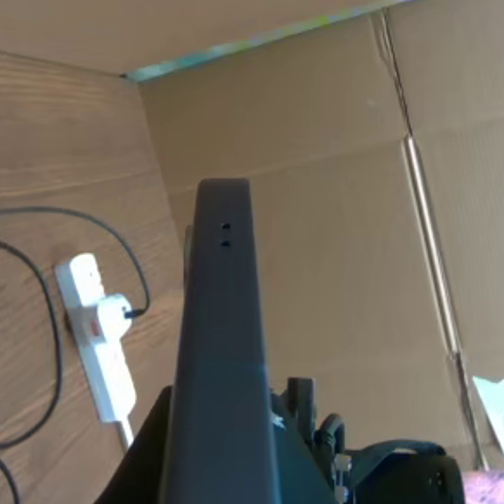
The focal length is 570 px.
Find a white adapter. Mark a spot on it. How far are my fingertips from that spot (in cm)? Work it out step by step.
Where the fingertips would meet: pixel (224, 416), depth ≈ 9.5 cm
White adapter: pixel (96, 310), depth ≈ 65.0 cm
Forward = object depth - fingertip depth = 65.0 - 9.5 = 55.5 cm
Right of the fingertips ≈ -15.4 cm
Down from the fingertips ≈ 7.4 cm
Distance = √(forward² + right² + down²) = √(55.5² + (-15.4)² + 7.4²) = 58.1 cm
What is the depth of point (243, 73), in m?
0.982
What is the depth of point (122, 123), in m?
0.934
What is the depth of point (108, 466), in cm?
67.9
